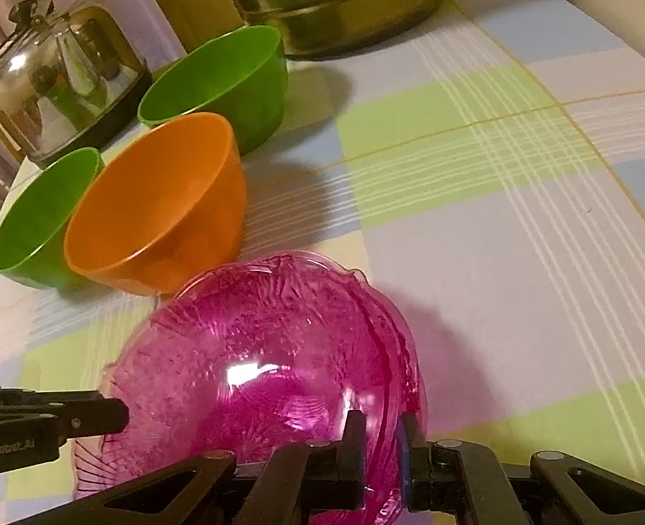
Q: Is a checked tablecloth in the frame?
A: yep
